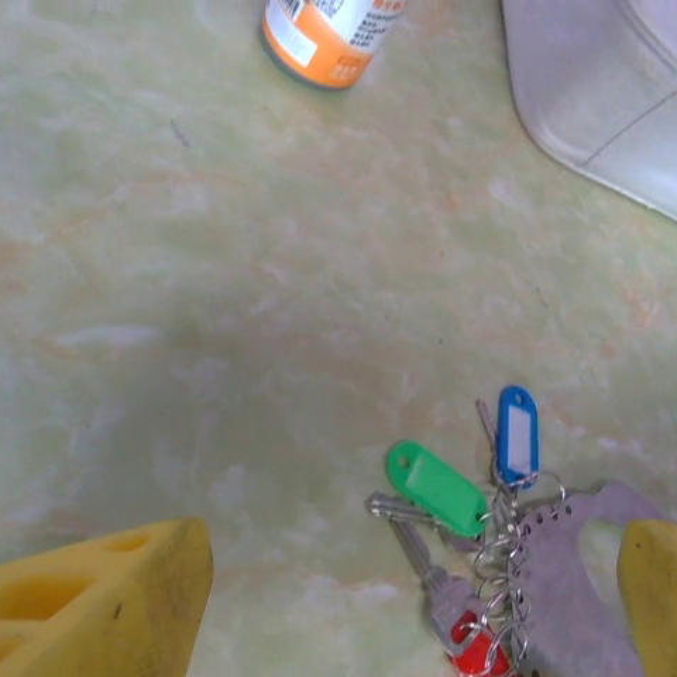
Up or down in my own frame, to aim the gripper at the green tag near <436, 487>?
Down.
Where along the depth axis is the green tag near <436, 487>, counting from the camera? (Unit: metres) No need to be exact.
0.22 m.
